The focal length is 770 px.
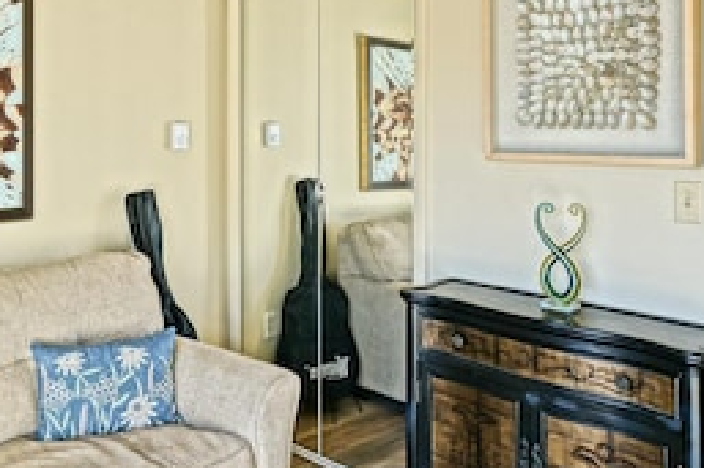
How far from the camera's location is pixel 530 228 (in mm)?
2786

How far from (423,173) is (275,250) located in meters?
0.97

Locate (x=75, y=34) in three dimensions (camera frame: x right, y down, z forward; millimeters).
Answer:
(-1154, -830, 3003)

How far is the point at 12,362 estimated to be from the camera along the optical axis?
97.1 inches

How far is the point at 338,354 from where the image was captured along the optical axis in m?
3.64

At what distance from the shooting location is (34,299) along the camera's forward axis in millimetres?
2572

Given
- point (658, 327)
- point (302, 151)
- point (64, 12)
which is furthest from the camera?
point (302, 151)

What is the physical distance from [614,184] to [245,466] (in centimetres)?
145

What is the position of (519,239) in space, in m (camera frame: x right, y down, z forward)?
(0.55, 0.00, 2.82)

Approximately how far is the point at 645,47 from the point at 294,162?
158 cm

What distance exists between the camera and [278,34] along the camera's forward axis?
3.56 meters

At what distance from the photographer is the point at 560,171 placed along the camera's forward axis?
2694 mm

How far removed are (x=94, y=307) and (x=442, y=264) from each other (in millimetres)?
1288

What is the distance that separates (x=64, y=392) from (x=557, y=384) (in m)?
1.50

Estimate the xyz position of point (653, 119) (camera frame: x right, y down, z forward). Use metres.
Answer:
(0.89, -0.36, 2.50)

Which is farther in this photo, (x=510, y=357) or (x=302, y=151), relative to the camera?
(x=302, y=151)

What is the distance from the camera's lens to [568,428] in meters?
2.44

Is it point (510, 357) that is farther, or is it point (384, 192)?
point (384, 192)

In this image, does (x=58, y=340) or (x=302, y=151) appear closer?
(x=58, y=340)

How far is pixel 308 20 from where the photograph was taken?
135 inches

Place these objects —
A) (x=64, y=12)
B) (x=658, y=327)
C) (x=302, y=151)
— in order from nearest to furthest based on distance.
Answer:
(x=658, y=327) → (x=64, y=12) → (x=302, y=151)

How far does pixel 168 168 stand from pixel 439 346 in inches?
59.2

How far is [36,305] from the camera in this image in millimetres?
2571
